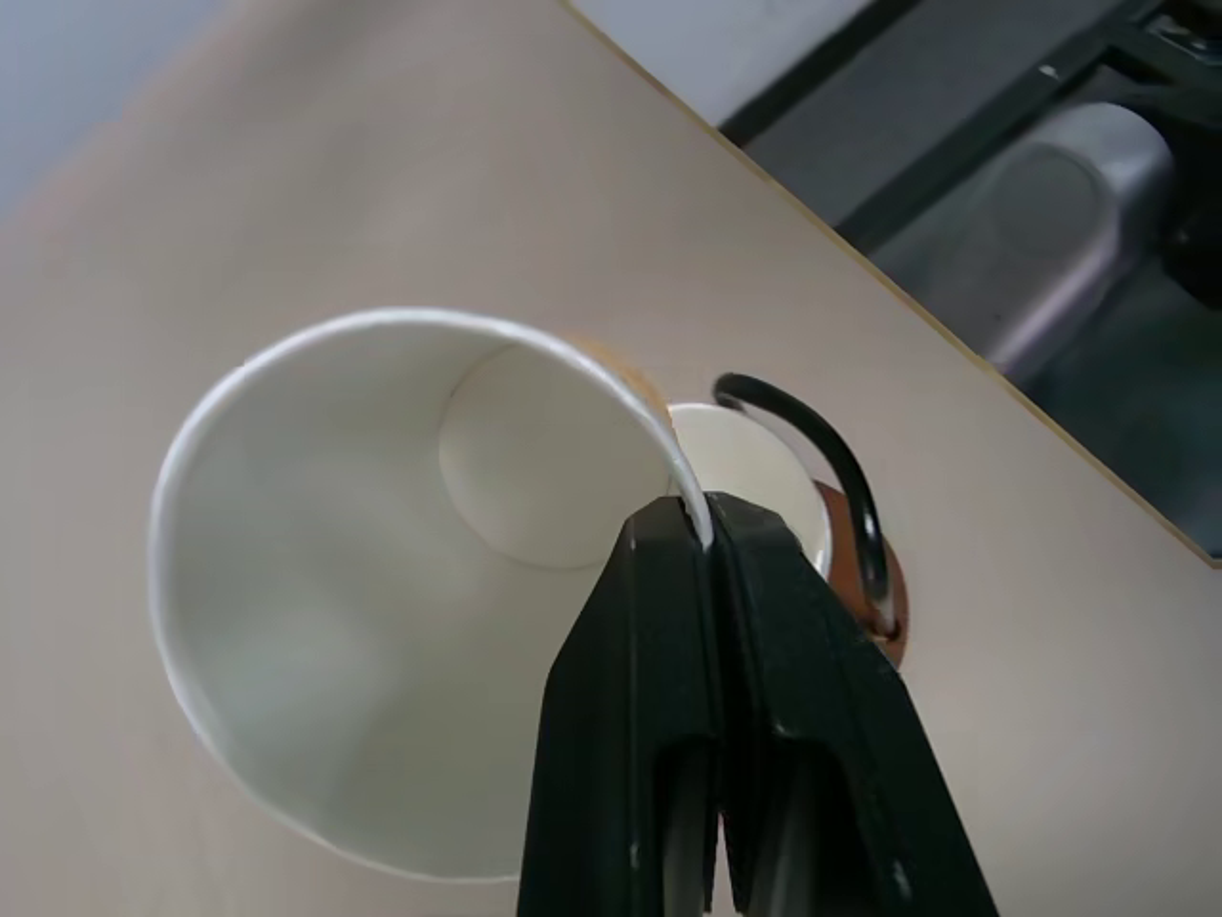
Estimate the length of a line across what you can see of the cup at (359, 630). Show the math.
Physical size ≈ 6.3 cm
Edge pixels: (260, 800), (536, 331)
Size in the image = √((536 − 260)² + (800 − 331)²) = 544 px
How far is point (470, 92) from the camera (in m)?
0.408
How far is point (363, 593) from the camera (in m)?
0.127
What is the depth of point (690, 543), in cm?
7.8
